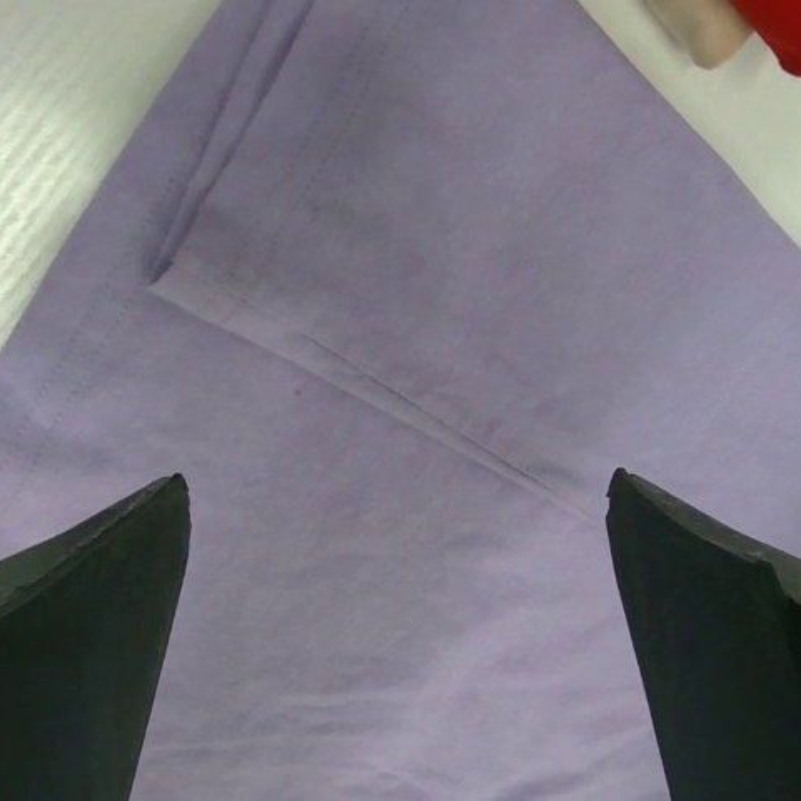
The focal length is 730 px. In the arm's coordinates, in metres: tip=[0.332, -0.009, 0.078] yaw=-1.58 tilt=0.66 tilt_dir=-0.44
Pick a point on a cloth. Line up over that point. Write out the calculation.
Cloth: at (503, 329)
Where the gripper would land: (328, 404)
Gap right in the image ≈ 0.055 m
Gap up in the image ≈ 0.020 m
Image right, in the arm's axes = (cos(yaw), sin(yaw)) = (cos(-1.58), sin(-1.58)) = (-0.009, -1.000)
Image up, in the arm's axes = (-sin(yaw), cos(yaw)) = (1.000, -0.009)
Move = gap right × image right + gap up × image up = 0.055 × (-0.009, -1.000) + 0.020 × (1.000, -0.009) = (0.020, -0.055) m
Target = tip + move = (0.332, -0.009) + (0.020, -0.055) = (0.352, -0.064) m
Length of the move = √(0.020² + (-0.055)²) = 0.059 m
Lined up before moving (within 0.02 m)? 0.059 ≥ 0.02, so no
